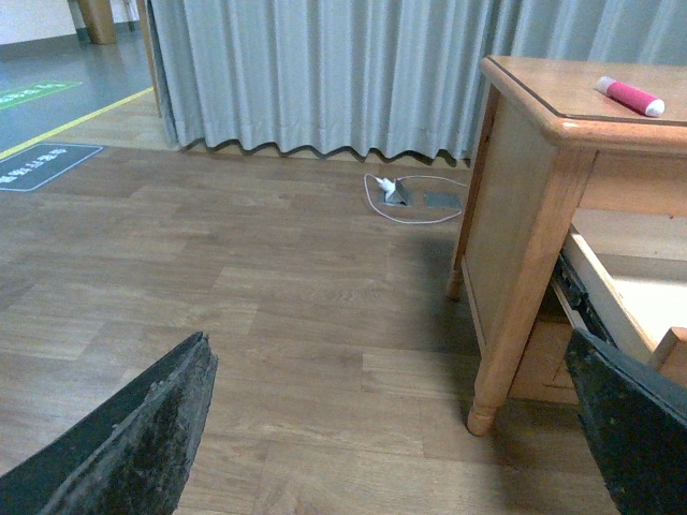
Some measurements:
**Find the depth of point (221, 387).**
77.9 centimetres, roughly.

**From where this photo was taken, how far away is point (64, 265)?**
It's 108.7 centimetres away.

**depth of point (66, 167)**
164.1 centimetres or so.

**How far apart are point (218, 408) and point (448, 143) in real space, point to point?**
My estimate is 142.7 centimetres.

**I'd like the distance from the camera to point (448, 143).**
That's 176.7 centimetres.

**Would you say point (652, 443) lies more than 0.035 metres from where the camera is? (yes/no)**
Yes

